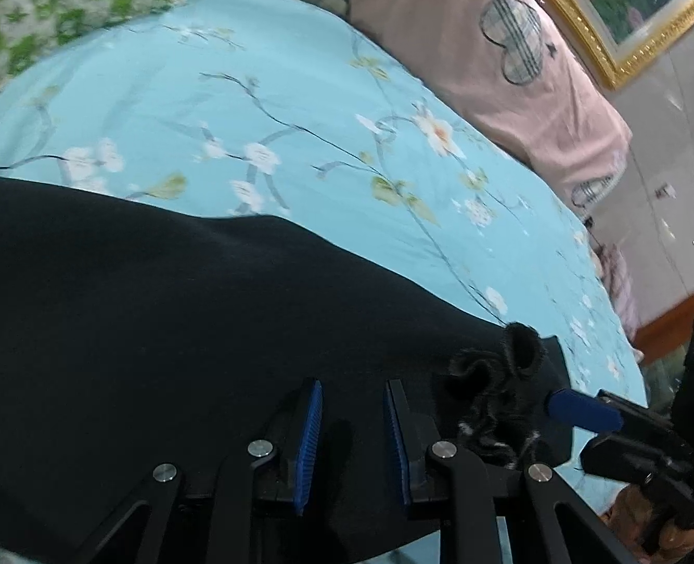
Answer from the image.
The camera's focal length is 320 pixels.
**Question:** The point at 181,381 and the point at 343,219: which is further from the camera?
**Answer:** the point at 343,219

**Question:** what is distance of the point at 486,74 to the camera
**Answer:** 48.3 cm

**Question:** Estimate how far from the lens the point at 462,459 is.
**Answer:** 6.6 cm

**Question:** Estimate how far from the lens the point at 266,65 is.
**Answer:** 28.4 cm

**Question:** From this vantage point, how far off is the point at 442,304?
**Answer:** 19.6 cm

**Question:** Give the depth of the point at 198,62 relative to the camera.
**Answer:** 23.1 cm

